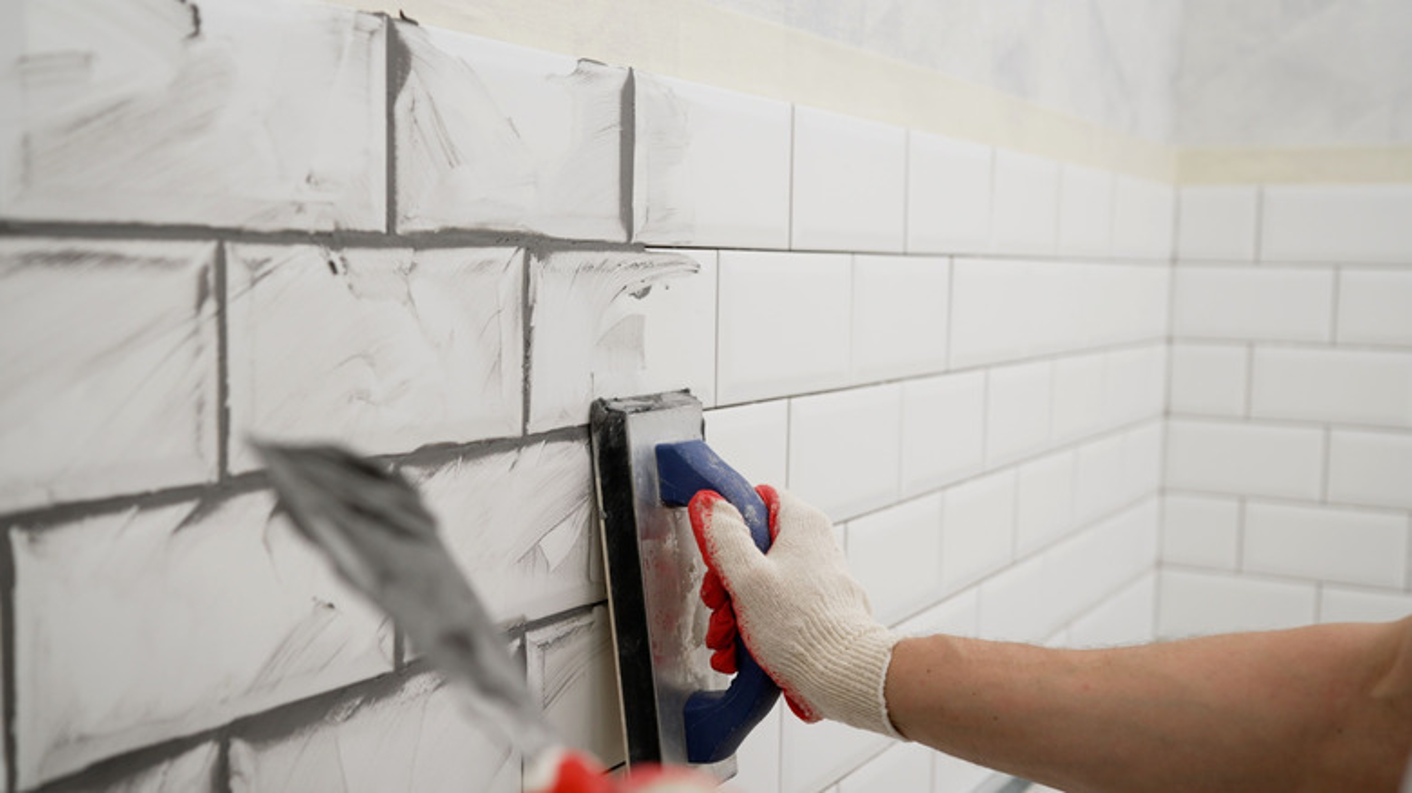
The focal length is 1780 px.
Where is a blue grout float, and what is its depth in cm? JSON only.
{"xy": [670, 585], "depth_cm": 104.1}
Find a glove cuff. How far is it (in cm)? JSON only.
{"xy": [862, 683], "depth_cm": 105.3}
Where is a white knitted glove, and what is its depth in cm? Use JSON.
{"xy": [793, 611], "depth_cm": 102.7}
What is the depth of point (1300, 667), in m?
1.04
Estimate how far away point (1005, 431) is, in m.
1.53
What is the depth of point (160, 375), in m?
0.81
